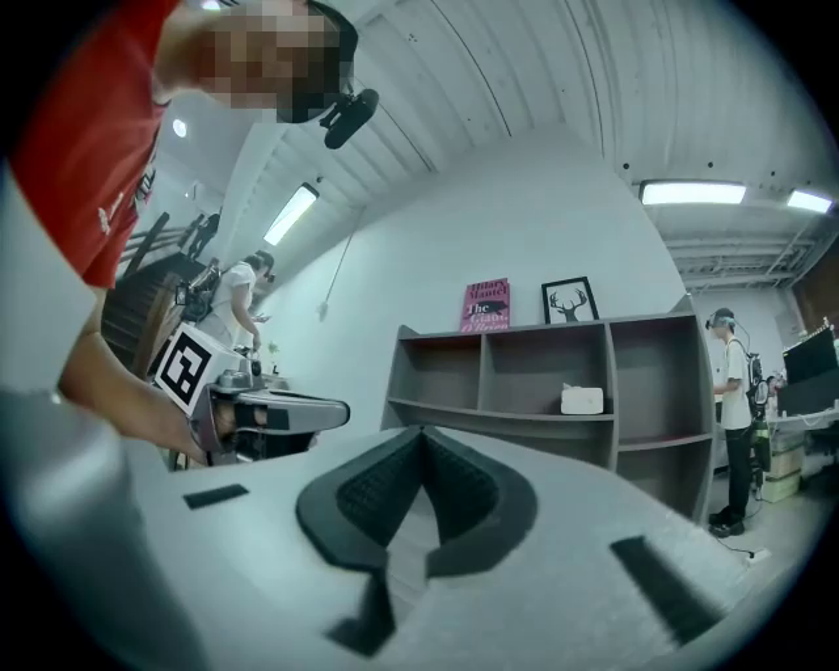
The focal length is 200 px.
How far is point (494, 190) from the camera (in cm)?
91.4
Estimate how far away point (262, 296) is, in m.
3.535
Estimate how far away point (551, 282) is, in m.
0.589
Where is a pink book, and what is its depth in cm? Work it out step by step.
Location: (488, 303)
Edges: (463, 305), (509, 305)
Size in the image = 509 − 463 = 46 px
Actual size ≈ 16.0 cm
Depth = focal length × actual size ÷ size in the image = 200 × 16.0 ÷ 46 = 69.6 cm
